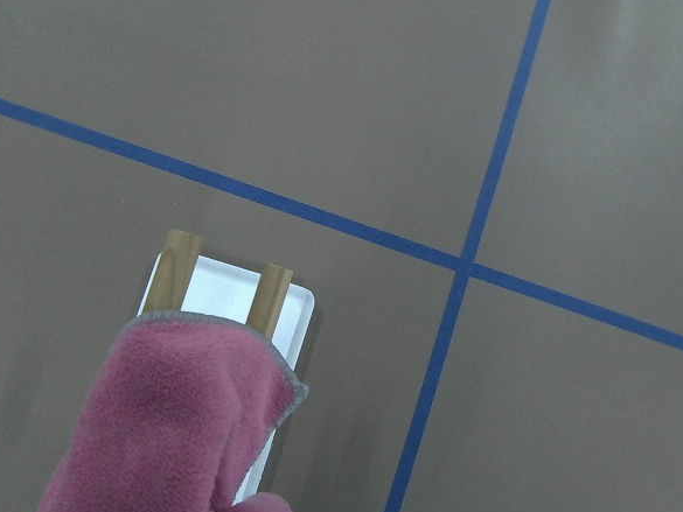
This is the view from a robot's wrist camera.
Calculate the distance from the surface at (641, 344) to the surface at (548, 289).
Roughly 0.080 m.

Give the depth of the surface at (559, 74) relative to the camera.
Roughly 0.405 m.

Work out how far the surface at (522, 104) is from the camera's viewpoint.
Roughly 0.399 m.

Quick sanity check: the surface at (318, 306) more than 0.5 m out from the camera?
No.

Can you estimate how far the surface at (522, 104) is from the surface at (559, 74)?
Roughly 0.039 m.

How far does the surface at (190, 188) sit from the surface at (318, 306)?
Roughly 0.117 m.

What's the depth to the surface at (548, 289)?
Roughly 0.386 m.

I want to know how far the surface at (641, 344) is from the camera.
Roughly 0.390 m.

